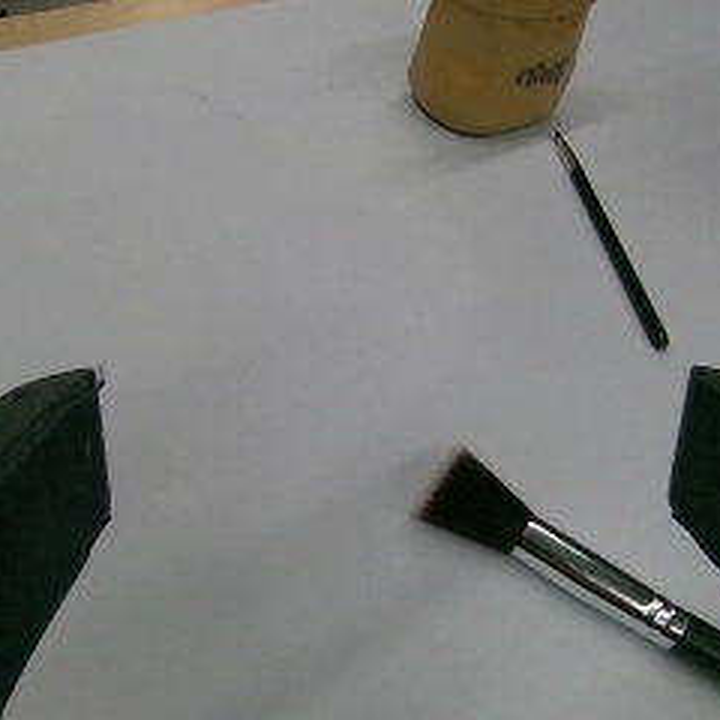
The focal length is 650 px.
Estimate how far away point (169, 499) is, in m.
0.20
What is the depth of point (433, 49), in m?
0.32
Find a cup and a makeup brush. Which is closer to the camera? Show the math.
Cup: at (496, 55), depth ≈ 30.6 cm
Makeup brush: at (472, 505), depth ≈ 19.2 cm
Comparison: 19.2 < 30.6
Closer to the camera: makeup brush
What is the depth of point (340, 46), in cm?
39.9
